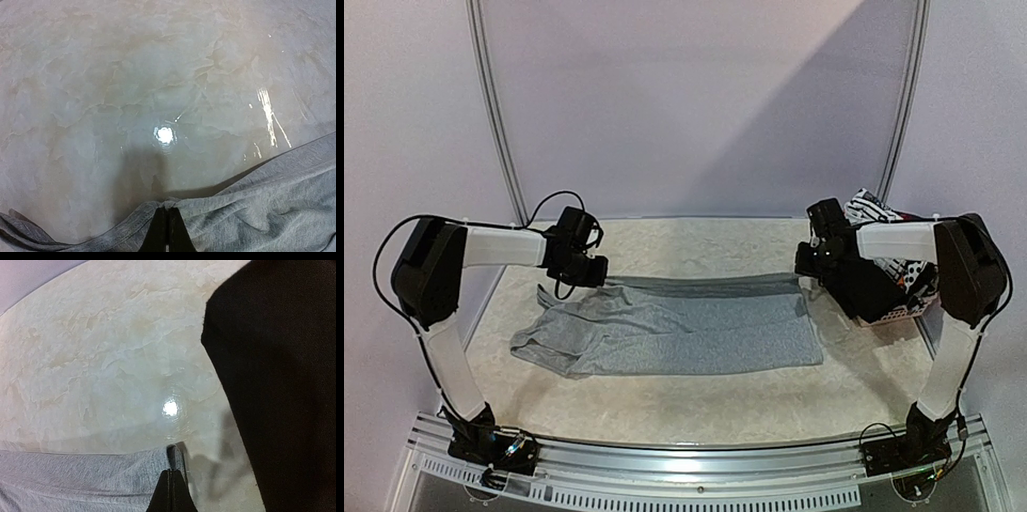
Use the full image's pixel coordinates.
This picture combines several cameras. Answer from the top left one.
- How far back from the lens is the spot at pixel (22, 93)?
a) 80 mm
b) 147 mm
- b
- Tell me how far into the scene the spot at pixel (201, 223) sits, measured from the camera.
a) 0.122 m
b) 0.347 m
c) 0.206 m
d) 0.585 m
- a
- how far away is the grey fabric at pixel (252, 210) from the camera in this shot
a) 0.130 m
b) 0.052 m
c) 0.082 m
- a
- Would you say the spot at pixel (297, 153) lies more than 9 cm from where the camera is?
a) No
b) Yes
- b
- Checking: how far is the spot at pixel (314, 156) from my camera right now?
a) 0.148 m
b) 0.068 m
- a
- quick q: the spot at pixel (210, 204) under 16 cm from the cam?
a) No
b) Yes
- b
